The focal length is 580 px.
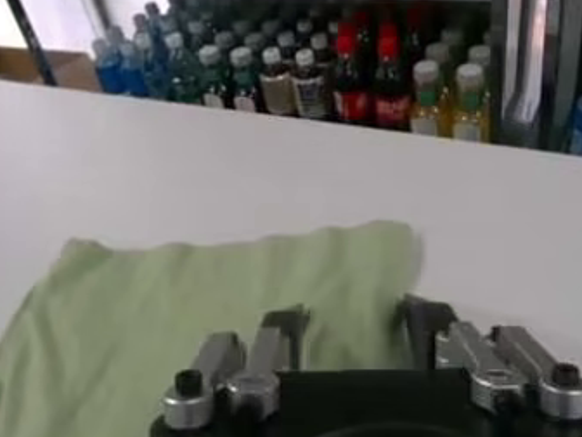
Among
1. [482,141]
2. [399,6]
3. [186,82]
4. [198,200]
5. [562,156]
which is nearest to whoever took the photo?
[562,156]

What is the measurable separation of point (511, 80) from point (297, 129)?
45.8 centimetres

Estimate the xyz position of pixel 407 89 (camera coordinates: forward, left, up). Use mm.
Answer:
(919, -192, 211)

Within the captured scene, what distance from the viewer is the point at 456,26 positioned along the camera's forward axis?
0.963m

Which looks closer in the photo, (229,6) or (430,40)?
(430,40)

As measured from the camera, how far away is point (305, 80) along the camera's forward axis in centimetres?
99.4

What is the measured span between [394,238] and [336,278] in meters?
0.035

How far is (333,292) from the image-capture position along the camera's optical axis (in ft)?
0.840

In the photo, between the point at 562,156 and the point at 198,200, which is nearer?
the point at 562,156

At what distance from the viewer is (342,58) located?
0.936 metres

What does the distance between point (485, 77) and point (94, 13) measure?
5.602ft

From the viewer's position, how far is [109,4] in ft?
6.820

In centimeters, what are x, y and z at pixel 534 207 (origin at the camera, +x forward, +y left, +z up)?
(27.0, -11.9, 0.5)

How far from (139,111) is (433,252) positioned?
264 mm

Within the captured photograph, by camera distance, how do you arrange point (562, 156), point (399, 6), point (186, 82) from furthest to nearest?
1. point (186, 82)
2. point (399, 6)
3. point (562, 156)

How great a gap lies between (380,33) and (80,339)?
0.800m

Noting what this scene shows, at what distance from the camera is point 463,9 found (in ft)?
3.166

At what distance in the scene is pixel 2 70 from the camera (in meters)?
2.554

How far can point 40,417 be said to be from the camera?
24.1cm

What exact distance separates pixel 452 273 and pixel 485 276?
0.047 feet

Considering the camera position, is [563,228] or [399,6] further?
[399,6]

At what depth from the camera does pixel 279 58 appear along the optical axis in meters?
1.022

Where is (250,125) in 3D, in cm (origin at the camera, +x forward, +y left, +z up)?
(38.5, 2.6, 6.2)
